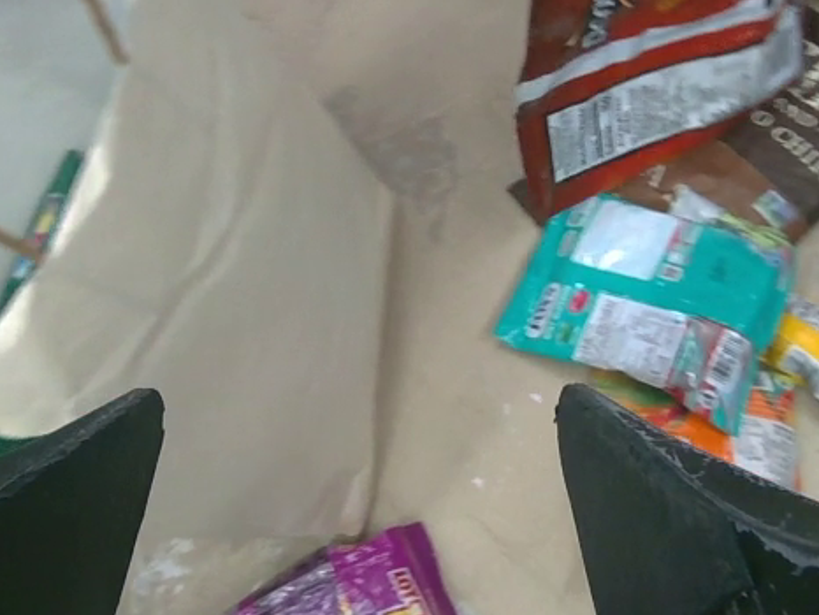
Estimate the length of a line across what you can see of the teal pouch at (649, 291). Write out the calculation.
Physical span ≈ 16.6 cm
Edge pixels: (538, 248), (772, 340)
Span in the image = √((772 − 538)² + (340 − 248)²) = 251 px
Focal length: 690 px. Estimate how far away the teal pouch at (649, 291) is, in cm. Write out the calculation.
Depth = focal length × physical span / span in the image = 690 × 16.6 / 251 = 45.6 cm
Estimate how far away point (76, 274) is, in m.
0.222
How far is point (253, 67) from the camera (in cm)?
32.4
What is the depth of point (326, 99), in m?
0.601
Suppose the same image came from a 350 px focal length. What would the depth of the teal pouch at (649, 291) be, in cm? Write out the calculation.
Depth = focal length × physical span / span in the image = 350 × 16.6 / 251 = 23.1 cm
